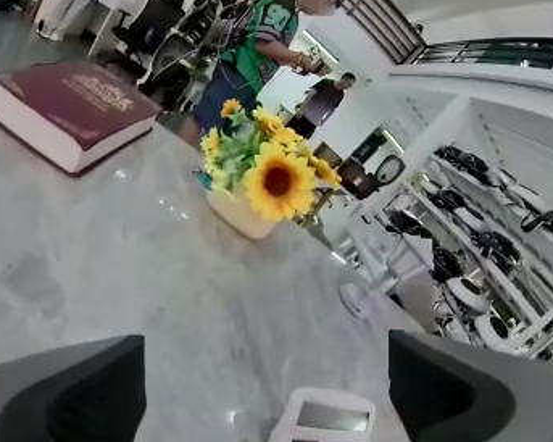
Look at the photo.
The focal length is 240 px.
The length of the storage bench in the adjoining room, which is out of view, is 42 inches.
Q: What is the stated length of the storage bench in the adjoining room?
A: 42 inches
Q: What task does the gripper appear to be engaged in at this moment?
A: The gripper appears to be open and empty above a table, and no specific task is evident.
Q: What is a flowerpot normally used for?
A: A flowerpot is normally used for holding plants or flowers.
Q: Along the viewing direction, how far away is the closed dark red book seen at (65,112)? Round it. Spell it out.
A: Nineteen centimetres.
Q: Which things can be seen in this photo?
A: A book, a pot of artificial-looking yellow flowers, a grey tabletop, a white device with a small display, two people, and shelves holding black and white equipment are in view.
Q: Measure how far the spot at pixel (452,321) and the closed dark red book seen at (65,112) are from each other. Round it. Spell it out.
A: One hundred ninety-five centimetres.
